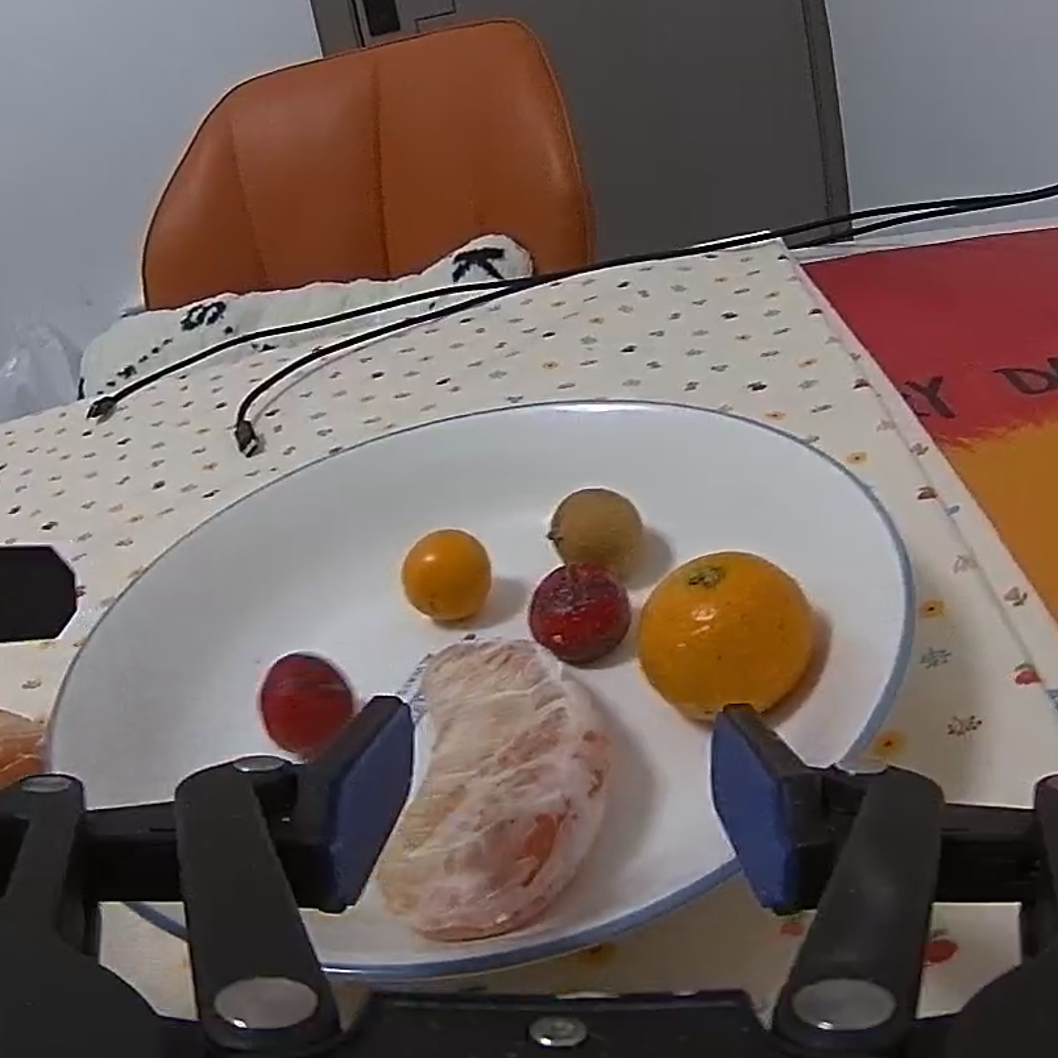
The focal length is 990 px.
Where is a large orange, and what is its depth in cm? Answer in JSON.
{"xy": [730, 623], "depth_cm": 20.4}
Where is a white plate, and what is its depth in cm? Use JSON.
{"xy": [299, 563], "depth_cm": 29.1}
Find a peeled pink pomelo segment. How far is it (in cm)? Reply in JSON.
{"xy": [497, 832], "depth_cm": 17.8}
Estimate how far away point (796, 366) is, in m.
0.397
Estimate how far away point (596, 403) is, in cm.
30.6
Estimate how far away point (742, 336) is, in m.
0.443
